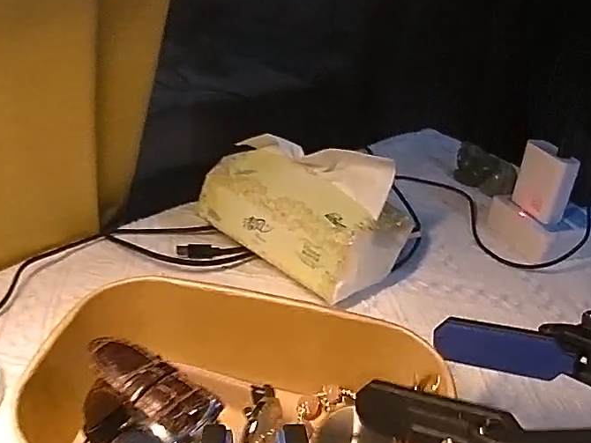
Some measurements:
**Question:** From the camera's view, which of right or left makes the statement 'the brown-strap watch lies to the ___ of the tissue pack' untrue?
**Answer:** right

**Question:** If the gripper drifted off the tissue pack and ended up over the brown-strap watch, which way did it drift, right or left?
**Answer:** left

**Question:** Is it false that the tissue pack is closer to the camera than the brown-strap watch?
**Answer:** yes

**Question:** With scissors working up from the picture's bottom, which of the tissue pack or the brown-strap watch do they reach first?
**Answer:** the brown-strap watch

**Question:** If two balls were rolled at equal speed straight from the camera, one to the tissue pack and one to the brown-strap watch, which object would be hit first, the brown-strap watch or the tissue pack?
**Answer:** the brown-strap watch

